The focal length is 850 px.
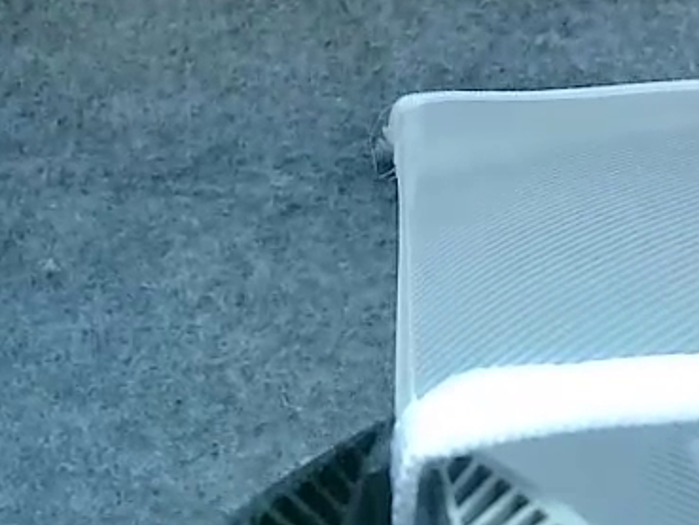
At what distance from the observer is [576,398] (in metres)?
0.108

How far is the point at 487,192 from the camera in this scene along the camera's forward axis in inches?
10.50

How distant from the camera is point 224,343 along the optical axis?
0.307 m

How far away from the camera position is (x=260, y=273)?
308 mm

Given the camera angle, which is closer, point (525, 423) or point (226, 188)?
point (525, 423)

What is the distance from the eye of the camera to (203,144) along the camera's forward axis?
1.059 feet

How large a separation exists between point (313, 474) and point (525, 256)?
139 millimetres

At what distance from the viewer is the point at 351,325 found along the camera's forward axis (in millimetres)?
297

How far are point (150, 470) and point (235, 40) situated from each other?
159 mm

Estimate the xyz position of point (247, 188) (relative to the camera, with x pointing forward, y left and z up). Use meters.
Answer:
(0.316, 0.037, 0.026)

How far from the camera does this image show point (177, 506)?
0.301 metres

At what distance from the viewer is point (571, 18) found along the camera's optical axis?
0.979 ft

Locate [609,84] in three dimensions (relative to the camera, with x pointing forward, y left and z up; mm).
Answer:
(290, -89, 61)

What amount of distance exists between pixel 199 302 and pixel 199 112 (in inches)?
2.77

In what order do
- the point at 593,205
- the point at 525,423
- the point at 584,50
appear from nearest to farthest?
the point at 525,423
the point at 593,205
the point at 584,50

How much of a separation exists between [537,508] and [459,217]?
163 millimetres

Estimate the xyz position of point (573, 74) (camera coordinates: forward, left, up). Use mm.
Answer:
(294, -77, 65)

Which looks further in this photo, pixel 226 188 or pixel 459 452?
pixel 226 188

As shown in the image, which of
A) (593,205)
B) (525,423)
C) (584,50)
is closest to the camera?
(525,423)

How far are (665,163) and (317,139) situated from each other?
122mm

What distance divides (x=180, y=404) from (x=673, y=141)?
0.189 meters

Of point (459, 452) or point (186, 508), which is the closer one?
point (459, 452)

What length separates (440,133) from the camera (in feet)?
0.975
